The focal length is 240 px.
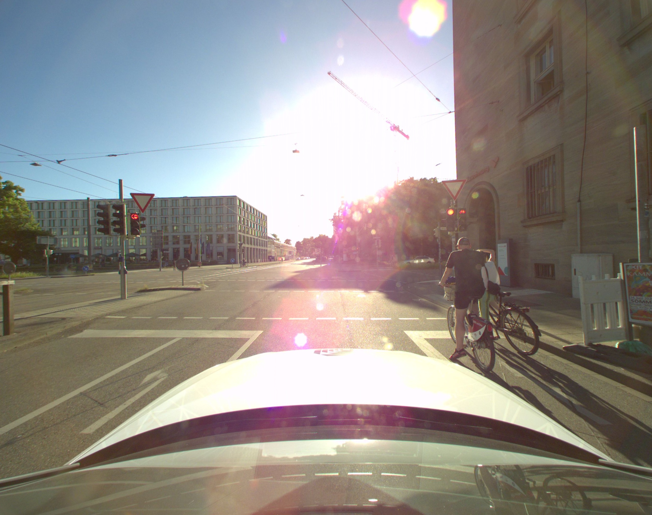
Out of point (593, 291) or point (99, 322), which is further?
point (99, 322)

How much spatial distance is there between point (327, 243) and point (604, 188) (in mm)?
69353

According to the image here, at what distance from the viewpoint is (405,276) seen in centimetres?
1835

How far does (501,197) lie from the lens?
10.7 m

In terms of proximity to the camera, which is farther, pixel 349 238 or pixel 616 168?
pixel 349 238

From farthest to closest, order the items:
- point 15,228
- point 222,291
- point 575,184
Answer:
point 15,228 > point 222,291 > point 575,184

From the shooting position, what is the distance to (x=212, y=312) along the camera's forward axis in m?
7.05

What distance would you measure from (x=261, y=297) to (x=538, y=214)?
417 inches

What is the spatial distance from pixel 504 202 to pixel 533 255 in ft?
8.86

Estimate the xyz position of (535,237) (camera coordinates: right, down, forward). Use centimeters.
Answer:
(754, -68, 899)

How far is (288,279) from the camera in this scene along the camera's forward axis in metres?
17.4

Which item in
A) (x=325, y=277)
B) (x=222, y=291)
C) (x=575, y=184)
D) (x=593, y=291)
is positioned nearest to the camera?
(x=593, y=291)

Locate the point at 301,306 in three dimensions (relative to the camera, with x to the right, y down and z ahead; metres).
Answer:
(-0.91, 1.60, 7.80)

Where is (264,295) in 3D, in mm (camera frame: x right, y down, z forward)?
(-2698, 1600, 9963)

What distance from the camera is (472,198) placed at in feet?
43.1

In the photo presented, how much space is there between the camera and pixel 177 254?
7946 cm

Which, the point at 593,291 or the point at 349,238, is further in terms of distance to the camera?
the point at 349,238

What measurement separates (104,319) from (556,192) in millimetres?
13861

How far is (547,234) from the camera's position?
846 cm

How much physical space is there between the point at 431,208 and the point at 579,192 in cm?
3752

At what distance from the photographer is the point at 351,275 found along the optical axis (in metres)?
20.3

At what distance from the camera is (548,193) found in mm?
8419

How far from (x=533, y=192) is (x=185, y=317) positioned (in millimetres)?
12321
